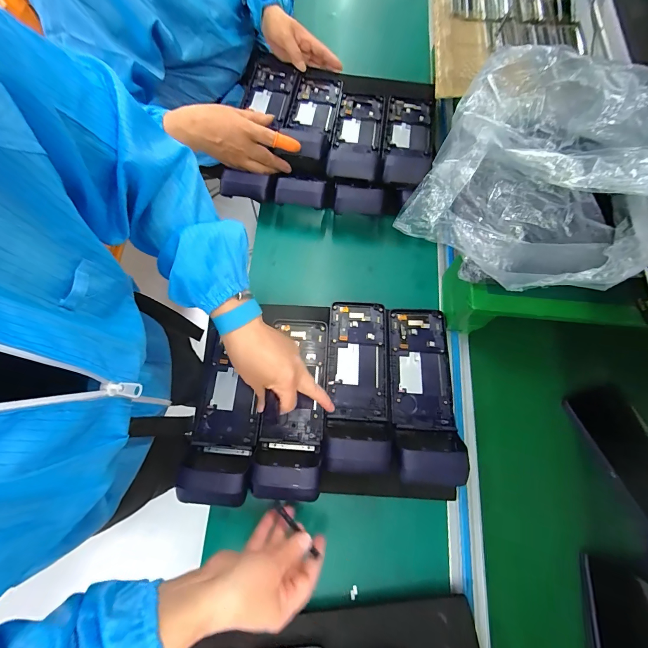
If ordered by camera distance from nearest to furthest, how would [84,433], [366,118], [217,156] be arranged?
[84,433], [217,156], [366,118]

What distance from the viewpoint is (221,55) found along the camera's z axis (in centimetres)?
62.1

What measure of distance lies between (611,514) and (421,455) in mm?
266

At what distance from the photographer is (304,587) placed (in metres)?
0.332

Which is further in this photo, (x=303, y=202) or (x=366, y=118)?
(x=366, y=118)

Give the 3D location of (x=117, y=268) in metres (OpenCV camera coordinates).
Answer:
(-0.168, -0.045, 0.257)

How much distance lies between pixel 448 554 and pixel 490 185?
1.433ft

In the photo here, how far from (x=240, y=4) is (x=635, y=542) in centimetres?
105.0

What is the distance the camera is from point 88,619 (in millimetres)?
250

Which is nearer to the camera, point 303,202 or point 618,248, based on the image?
point 618,248

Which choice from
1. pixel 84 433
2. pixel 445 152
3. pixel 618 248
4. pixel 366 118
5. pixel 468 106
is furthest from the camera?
pixel 366 118

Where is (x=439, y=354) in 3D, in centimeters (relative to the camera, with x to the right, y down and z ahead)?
(16.0, 4.2, 46.4)

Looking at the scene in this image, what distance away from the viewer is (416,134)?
0.565 meters

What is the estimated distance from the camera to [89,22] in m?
0.450

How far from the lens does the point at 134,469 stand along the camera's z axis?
40.6 cm

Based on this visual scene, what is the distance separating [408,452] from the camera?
384 mm

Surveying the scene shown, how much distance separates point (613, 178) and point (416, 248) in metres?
0.284

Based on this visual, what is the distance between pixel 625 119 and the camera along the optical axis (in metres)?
0.249

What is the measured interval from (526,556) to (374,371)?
32.9 cm

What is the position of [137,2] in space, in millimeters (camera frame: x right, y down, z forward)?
(-278, -479, 458)

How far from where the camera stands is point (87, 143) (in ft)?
0.772

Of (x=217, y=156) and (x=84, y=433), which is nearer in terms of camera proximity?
(x=84, y=433)

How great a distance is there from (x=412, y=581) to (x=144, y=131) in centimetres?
55.7
